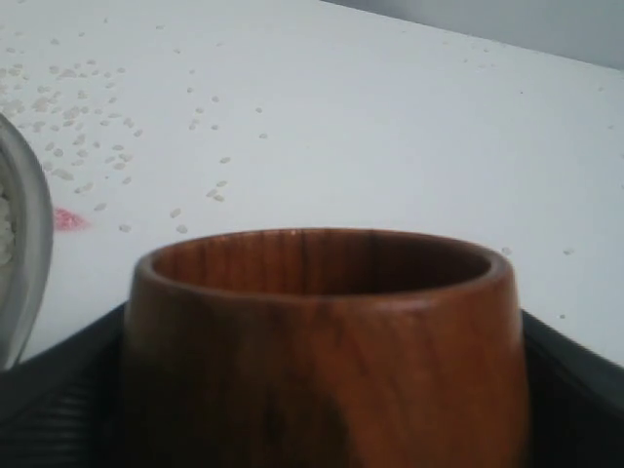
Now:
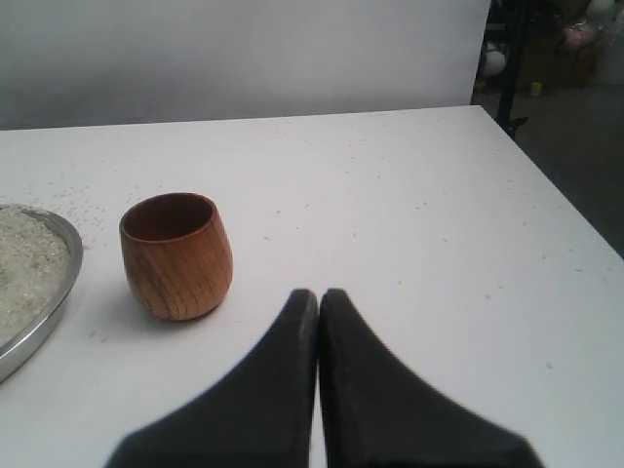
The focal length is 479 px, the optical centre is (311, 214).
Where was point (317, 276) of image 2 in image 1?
out of view
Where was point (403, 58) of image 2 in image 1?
out of view
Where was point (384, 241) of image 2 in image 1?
out of view
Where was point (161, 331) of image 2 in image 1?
out of view
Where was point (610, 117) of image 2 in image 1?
out of view
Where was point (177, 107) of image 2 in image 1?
out of view
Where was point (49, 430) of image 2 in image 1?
out of view
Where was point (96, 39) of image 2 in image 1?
out of view
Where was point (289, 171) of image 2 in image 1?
[507, 151]
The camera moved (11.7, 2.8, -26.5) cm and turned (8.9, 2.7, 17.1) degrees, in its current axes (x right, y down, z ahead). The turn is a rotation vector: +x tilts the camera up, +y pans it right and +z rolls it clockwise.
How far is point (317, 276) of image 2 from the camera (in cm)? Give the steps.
Match in image 1: out of view, so can't triangulate
Depth ≈ 39.9 cm
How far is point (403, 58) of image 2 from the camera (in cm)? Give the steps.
Match in image 1: out of view, so can't triangulate
Depth ≈ 65.6 cm
